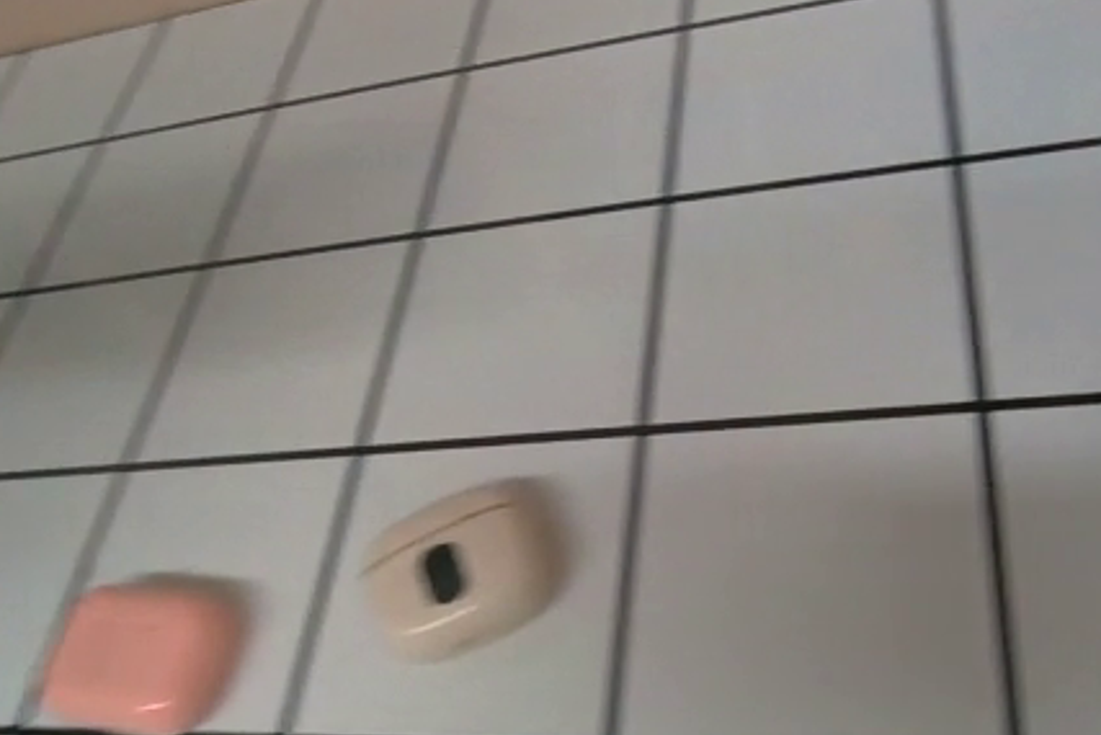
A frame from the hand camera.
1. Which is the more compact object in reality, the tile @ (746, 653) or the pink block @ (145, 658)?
The pink block.
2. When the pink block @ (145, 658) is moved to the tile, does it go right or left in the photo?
Right.
